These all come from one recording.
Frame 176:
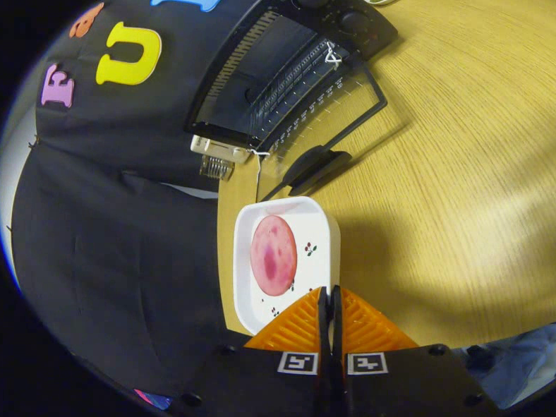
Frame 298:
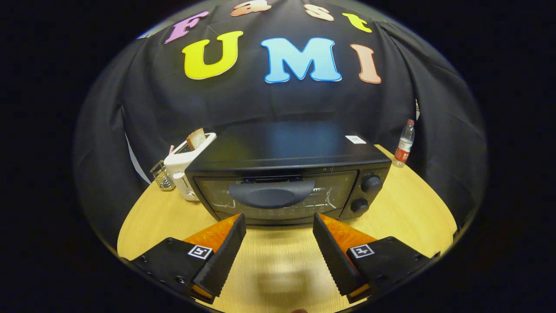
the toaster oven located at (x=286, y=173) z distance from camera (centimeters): 17
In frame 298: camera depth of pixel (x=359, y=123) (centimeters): 68
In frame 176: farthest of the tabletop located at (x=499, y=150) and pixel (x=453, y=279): pixel (x=453, y=279)
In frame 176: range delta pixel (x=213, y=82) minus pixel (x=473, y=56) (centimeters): 16
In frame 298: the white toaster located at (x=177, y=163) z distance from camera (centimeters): 26
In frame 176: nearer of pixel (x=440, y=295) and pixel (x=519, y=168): pixel (x=519, y=168)
